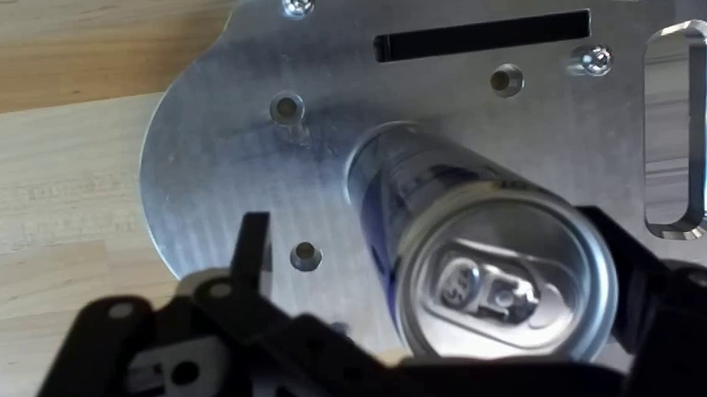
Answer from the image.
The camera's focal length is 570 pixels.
Question: Tell me how far into the scene the plate at (212,158) sits, measured from the camera.
Answer: roughly 0.254 m

Question: The can at (510,276) — depth?
Answer: roughly 0.135 m

Question: Camera distance of point (193,216)?
Answer: roughly 0.259 m

Question: What's the distance to point (133,330) from the camera position?
Answer: roughly 0.101 m

